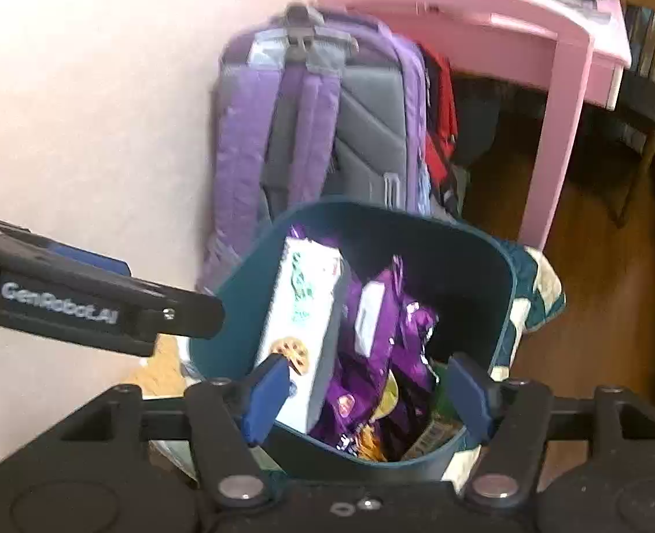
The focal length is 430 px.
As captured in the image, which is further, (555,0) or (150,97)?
(555,0)

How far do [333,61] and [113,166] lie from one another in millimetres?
313

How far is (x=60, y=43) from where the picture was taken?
0.374 meters

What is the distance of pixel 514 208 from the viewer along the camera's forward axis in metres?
1.311

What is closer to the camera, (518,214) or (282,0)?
(282,0)

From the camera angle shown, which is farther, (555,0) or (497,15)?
(555,0)

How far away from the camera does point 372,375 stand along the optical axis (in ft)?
1.162

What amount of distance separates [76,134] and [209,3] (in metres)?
0.270

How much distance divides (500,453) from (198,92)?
2.091ft

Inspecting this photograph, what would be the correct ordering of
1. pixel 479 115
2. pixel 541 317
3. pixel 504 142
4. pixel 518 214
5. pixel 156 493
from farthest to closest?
1. pixel 504 142
2. pixel 518 214
3. pixel 479 115
4. pixel 541 317
5. pixel 156 493

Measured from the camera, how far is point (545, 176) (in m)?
0.670

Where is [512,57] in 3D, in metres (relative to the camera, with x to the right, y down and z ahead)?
(0.289, -0.338, 0.585)

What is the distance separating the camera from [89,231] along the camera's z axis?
19.95 inches

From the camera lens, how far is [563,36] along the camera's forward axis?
495 mm

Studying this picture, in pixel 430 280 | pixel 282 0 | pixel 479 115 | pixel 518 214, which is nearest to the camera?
pixel 430 280

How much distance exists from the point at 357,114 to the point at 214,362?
0.328 metres

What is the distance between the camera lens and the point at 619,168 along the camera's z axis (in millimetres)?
1402

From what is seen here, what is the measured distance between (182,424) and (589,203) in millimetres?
1551

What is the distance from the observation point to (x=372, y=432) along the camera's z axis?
365mm

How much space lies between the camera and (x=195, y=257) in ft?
2.302

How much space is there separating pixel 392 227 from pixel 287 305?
0.400ft

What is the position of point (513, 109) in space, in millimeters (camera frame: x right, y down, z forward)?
(800, -691, 1663)

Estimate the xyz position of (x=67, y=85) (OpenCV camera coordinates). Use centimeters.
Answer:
(-31.2, -20.8, 40.6)
